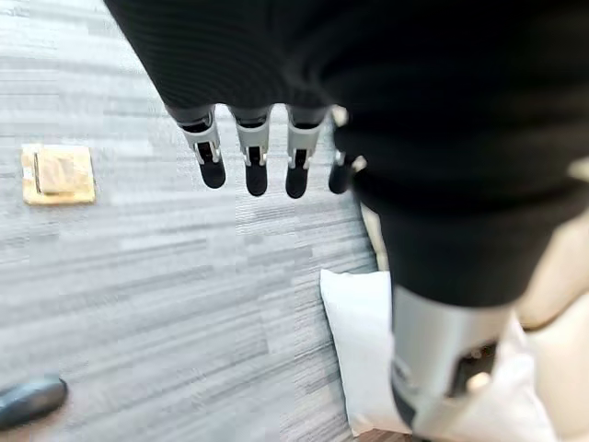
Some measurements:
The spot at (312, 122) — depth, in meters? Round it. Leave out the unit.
0.12

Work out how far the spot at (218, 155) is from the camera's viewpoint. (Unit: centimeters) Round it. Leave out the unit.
16

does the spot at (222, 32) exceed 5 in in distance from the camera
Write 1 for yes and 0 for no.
0

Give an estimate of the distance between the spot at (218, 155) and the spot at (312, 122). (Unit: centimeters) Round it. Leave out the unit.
7

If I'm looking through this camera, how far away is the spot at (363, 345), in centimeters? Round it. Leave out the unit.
67

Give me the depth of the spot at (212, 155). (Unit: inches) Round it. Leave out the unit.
6

